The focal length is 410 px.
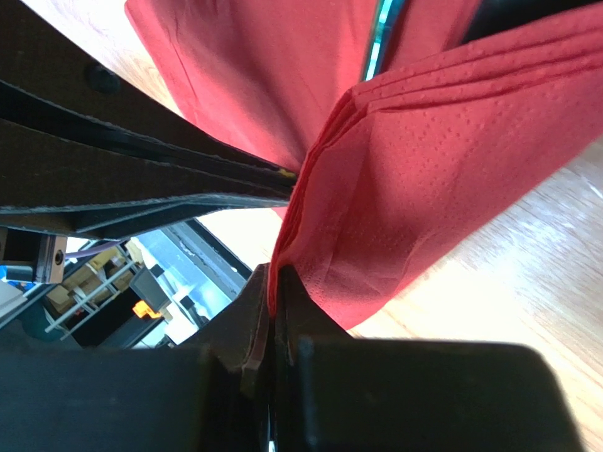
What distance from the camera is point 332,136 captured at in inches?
3.98

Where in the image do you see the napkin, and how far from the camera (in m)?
(434,161), 0.092 m

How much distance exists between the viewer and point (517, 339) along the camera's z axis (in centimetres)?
14.1

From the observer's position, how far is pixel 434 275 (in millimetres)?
151

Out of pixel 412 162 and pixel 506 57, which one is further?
pixel 412 162

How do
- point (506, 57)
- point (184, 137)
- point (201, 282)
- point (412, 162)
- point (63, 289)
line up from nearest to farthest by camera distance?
point (506, 57) < point (412, 162) < point (184, 137) < point (201, 282) < point (63, 289)

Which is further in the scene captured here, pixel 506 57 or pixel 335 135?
pixel 335 135

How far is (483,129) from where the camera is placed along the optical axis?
8.0cm

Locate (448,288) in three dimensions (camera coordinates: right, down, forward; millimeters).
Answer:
(53, 23, 150)

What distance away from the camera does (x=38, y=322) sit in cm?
400.1

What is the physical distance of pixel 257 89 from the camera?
0.474ft

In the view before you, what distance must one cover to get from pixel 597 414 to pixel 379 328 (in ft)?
0.336

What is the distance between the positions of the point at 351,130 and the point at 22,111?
7.7cm

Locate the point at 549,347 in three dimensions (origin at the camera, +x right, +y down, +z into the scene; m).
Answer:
(0.078, 0.038, 0.132)

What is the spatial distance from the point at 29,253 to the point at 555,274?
6.63 inches

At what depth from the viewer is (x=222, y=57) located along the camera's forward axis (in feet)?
0.478

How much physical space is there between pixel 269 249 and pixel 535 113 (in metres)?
0.210

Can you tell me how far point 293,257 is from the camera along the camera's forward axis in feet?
0.436
